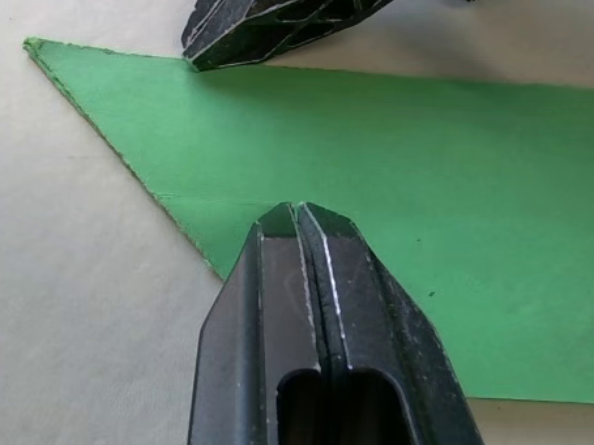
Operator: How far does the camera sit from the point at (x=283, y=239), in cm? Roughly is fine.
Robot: 8 cm
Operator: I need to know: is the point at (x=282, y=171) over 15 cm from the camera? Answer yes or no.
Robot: no
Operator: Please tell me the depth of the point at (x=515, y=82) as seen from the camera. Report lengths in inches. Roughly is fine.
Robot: 5 in
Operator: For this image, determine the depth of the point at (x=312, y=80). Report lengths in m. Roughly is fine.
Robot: 0.12 m
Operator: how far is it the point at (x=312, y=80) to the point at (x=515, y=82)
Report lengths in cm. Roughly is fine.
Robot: 5 cm
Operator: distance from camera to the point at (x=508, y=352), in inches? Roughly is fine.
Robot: 4 in
